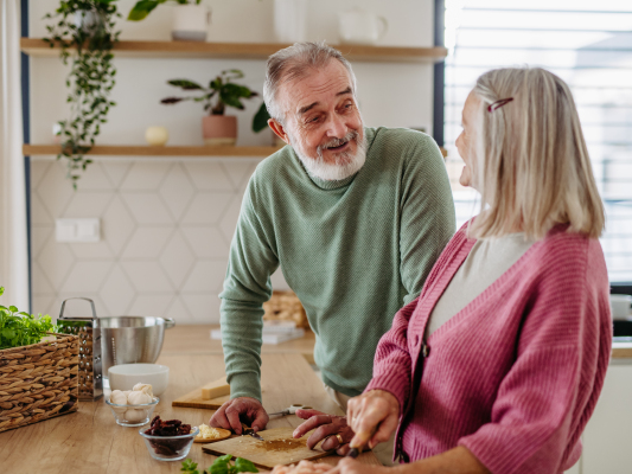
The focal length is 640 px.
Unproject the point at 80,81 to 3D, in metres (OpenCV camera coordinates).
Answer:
(-0.91, -0.60, 2.50)

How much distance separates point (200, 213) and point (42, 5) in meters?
1.06

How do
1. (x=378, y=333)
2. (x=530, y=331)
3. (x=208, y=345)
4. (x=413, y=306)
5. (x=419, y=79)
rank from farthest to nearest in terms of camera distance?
(x=419, y=79) → (x=208, y=345) → (x=378, y=333) → (x=413, y=306) → (x=530, y=331)

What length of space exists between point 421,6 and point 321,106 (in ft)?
5.07

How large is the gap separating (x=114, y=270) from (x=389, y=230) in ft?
5.26

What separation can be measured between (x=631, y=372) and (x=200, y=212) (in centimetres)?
178

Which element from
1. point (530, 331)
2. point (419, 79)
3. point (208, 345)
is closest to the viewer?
point (530, 331)

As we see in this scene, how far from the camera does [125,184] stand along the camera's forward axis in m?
2.74

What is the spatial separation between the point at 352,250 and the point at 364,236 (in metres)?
0.05

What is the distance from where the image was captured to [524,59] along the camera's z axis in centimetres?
294

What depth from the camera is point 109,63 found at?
2.62 metres

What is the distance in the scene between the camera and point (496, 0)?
2.92 meters

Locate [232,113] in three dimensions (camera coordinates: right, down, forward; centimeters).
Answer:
(-35, -53, 274)

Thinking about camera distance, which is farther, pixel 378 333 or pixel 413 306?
pixel 378 333

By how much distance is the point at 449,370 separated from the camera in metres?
1.02

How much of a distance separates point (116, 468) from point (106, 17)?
1.91m

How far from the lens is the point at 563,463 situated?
1.00m

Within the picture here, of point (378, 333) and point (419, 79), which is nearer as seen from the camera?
point (378, 333)

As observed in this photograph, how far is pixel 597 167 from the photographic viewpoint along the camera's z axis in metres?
2.98

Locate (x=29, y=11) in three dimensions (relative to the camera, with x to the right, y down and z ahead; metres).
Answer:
(-1.17, -0.92, 2.63)

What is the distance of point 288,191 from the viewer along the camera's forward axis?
165 cm

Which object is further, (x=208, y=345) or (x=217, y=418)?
(x=208, y=345)

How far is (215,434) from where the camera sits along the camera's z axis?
126 cm
